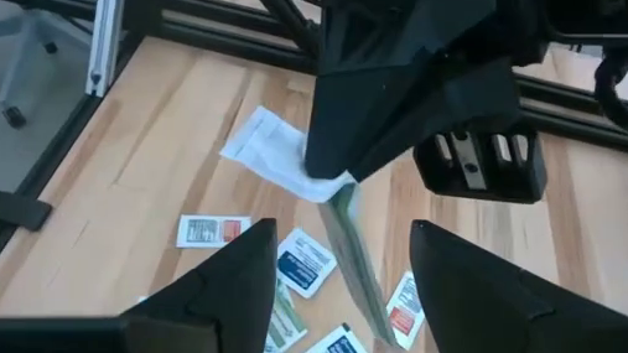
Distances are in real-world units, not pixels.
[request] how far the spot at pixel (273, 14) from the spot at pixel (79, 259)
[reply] Looks like 30.5 cm.
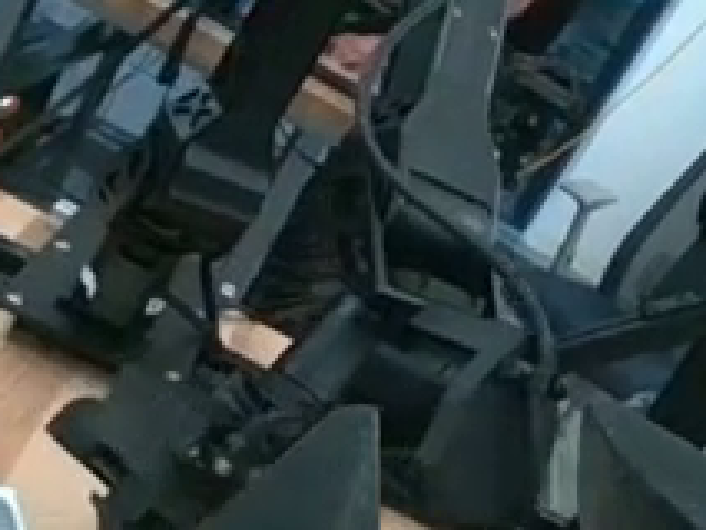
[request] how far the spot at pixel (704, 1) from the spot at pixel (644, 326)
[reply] Looks like 375.1 cm.
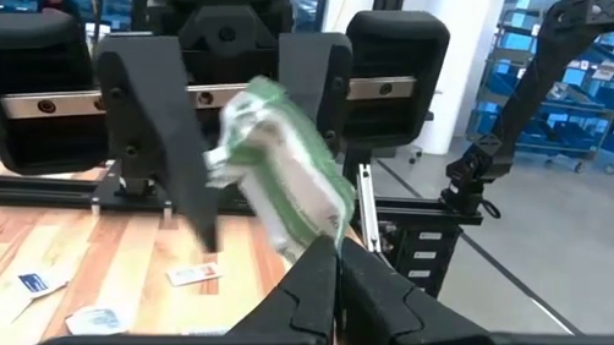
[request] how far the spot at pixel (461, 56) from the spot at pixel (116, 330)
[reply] Looks like 392.7 cm.
